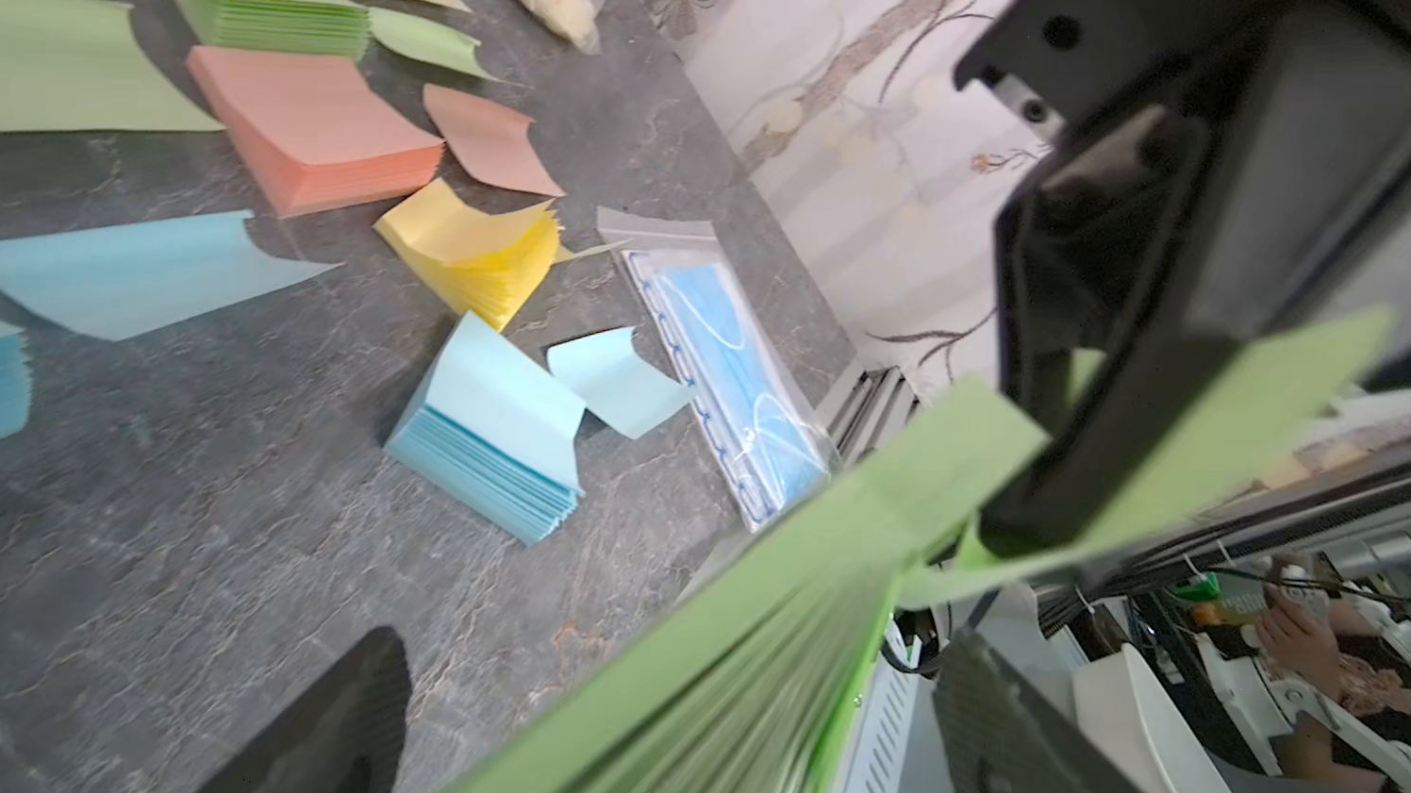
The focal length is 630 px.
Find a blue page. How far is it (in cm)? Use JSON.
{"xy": [112, 281], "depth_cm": 20.9}
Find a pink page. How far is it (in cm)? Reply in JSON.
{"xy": [483, 128], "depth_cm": 39.6}
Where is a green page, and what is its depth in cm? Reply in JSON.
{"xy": [11, 57], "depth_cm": 21.3}
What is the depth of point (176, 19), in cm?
27.5
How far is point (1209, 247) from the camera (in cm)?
8.2
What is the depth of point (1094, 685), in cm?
66.6
